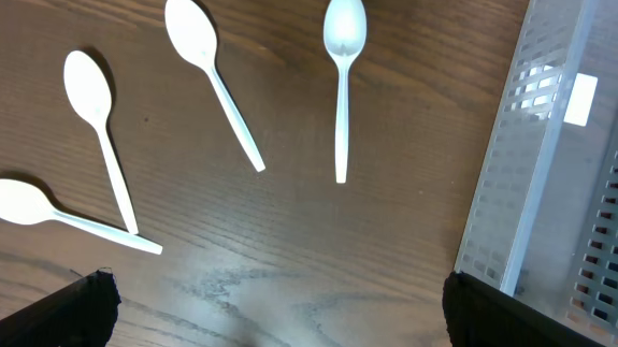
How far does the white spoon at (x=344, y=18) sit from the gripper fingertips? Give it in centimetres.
26.9 centimetres
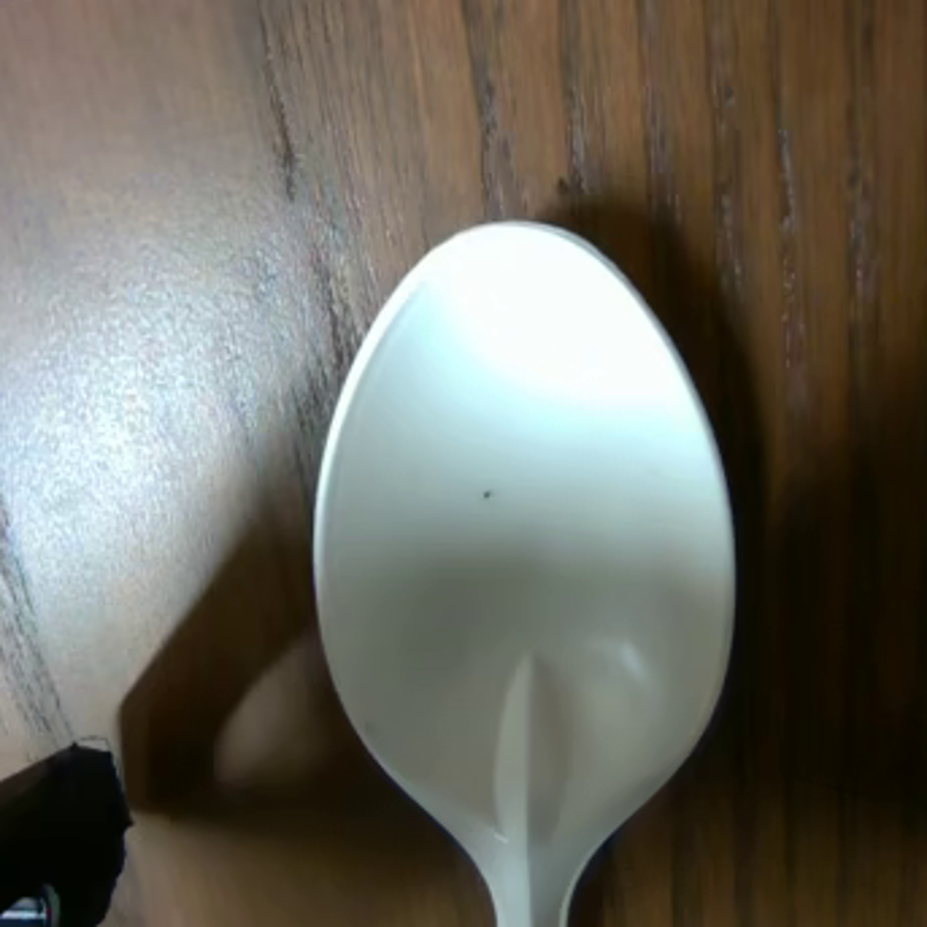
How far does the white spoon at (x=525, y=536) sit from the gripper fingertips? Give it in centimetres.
3.4 centimetres
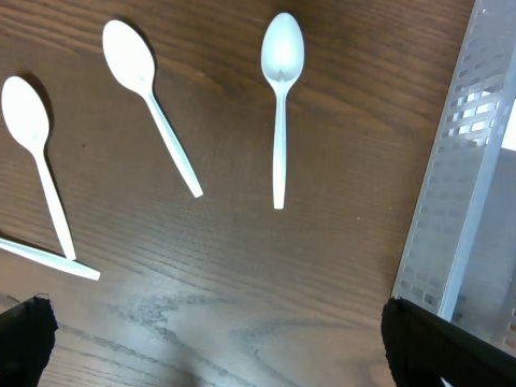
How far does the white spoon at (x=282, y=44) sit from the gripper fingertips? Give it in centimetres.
26.9 centimetres
